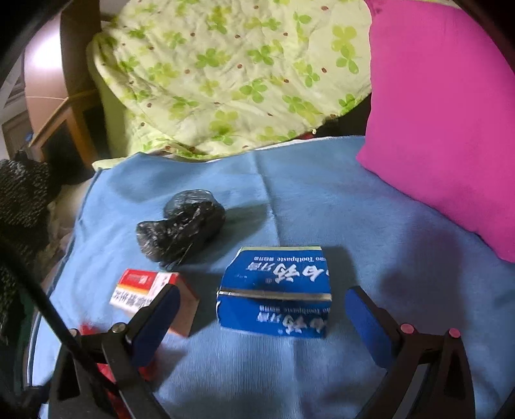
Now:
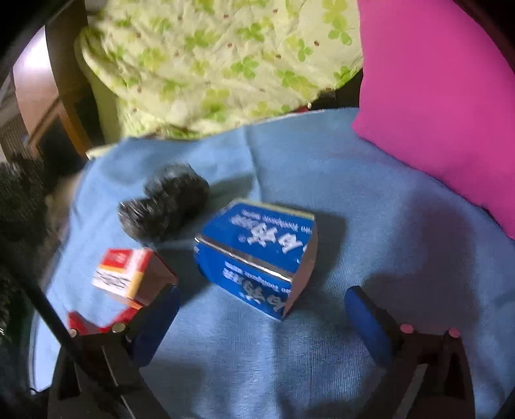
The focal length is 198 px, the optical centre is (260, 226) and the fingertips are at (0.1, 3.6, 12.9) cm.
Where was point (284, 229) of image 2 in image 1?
[302, 263]
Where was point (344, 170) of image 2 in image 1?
[351, 204]
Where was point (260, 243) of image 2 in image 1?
[287, 279]
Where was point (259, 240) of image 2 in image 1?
[285, 277]
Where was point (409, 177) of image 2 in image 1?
[409, 208]
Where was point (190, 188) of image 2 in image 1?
[211, 215]
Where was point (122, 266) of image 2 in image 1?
[145, 288]
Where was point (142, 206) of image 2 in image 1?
[162, 229]
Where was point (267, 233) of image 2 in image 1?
[289, 270]
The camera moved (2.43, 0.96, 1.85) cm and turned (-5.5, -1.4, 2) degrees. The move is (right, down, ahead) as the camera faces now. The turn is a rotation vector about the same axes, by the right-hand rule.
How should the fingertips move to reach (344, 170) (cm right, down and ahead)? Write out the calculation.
Same point in image 1: (351, 204)
Lens distortion: small
Corrected for the turn = (351, 204) rotated by (5.5, 1.4, -2) degrees = (357, 181)
Parallax in x = 357 − 344 = 13 px
Pixels from centre = 357 − 260 = 97 px
Depth = (focal length × move right − pixels from centre × move ahead) ÷ parallax = (198 × 2.43 − 97 × 1.85) ÷ 13 = (481.14 − 179.45) ÷ 13 = 301.69 ÷ 13 = 23.2 cm
Right of the camera ≈ 10.8 cm
Down from the camera ≈ -7.2 cm
From the fingertips = (right, down, depth) − fingertips = (10.8, -7.2, 23.2) − (0.1, 3.6, 12.9) = (10.7, -10.8, 10.3) cm
Would the fingertips close on that exact spot? no
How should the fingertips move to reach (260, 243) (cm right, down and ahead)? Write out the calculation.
Same point in image 1: (287, 279)
Lens distortion: small
Corrected for the turn = (287, 279) rotated by (5.5, 1.4, -2) degrees = (293, 258)
Parallax in x = 293 − 260 = 33 px
Pixels from centre = 293 − 260 = 33 px
Depth = (focal length × move right − pixels from centre × move ahead) ÷ parallax = (198 × 2.43 − 33 × 1.85) ÷ 33 = (481.14 − 61.05) ÷ 33 = 420.09 ÷ 33 = 12.7 cm
Right of the camera = (x − centre x) × depth ÷ focal length = (260 − 260) × 12.7 ÷ 198 = 0.0 cm
Down from the camera = (y − centre y) × depth ÷ focal length = (243 − 226) × 12.7 ÷ 198 = 1.1 cm
From the fingertips = (right, down, depth) − fingertips = (0.0, 1.1, 12.7) − (0.1, 3.6, 12.9) = (-0.1, -2.5, -0.2) cm
Would the fingertips close on that exact spot? no
